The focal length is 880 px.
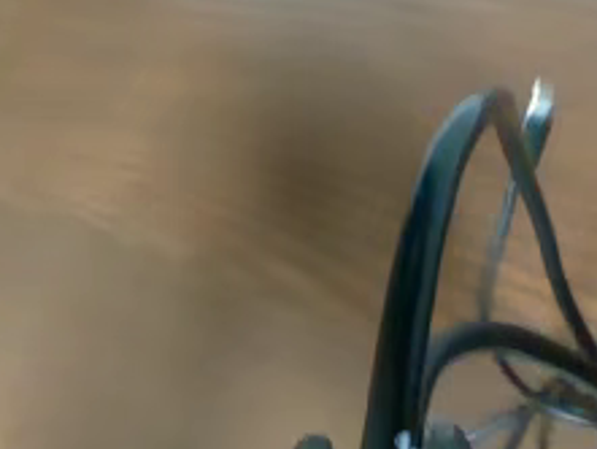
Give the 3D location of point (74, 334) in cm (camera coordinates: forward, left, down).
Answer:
(64.6, 16.0, 7.8)

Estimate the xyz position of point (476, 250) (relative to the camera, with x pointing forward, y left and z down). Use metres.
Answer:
(0.434, -0.090, 0.013)

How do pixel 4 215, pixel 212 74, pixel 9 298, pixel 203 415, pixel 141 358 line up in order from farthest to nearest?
pixel 4 215
pixel 9 298
pixel 212 74
pixel 141 358
pixel 203 415

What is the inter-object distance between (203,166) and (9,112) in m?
0.350

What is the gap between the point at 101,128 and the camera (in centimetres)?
75.0

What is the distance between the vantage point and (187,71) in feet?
2.273

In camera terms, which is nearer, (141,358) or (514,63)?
(514,63)

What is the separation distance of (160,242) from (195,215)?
37 mm

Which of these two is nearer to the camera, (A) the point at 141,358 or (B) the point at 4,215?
(A) the point at 141,358

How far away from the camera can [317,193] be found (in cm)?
53.3

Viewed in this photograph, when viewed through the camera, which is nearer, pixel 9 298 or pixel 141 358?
pixel 141 358

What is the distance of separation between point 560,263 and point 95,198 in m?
0.416

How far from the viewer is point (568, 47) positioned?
44.7cm

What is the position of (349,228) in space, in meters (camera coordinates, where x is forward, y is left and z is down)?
(0.501, -0.030, 0.002)

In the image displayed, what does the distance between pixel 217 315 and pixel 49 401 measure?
165 mm

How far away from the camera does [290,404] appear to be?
1.566ft

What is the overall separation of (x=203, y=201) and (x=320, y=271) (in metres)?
0.137

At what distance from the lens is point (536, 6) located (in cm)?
47.4

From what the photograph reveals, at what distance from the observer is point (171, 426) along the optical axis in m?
0.535

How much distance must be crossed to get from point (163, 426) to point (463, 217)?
228 millimetres

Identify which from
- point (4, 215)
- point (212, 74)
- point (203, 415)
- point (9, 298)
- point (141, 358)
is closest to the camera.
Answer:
point (203, 415)

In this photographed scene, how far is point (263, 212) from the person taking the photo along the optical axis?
1.835 feet

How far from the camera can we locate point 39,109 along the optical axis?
2.781 feet
